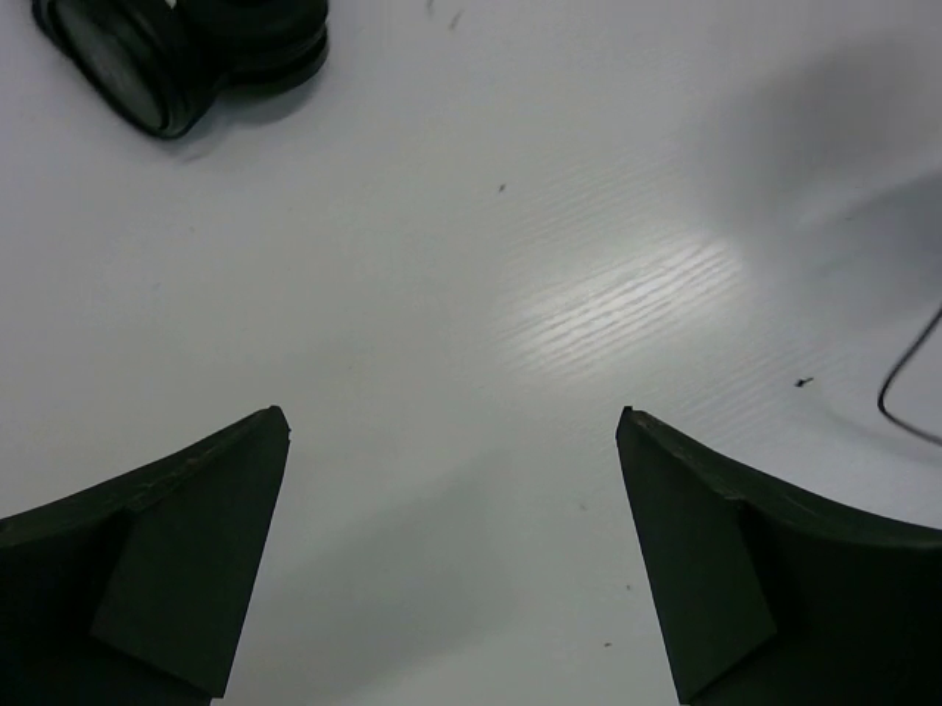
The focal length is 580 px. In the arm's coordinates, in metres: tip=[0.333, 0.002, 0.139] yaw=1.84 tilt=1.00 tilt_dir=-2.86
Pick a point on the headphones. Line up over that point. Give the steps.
Headphones: pixel (158, 58)
Where the gripper would land: (466, 427)
Offset right in the image ≈ -0.128 m
Offset up in the image ≈ 0.156 m
Image right, in the arm's axes = (cos(yaw), sin(yaw)) = (cos(1.84), sin(1.84)) = (-0.266, 0.964)
Image up, in the arm's axes = (-sin(yaw), cos(yaw)) = (-0.964, -0.266)
Move = offset right × image right + offset up × image up = -0.128 × (-0.266, 0.964) + 0.156 × (-0.964, -0.266) = (-0.116, -0.165) m
Goal = tip + move = (0.333, 0.002) + (-0.116, -0.165) = (0.217, -0.163) m
Length of the move = √((-0.116)² + (-0.165)²) = 0.202 m
Lined up to begin with (within 0.02 m)? 0.202 ≥ 0.02, so no
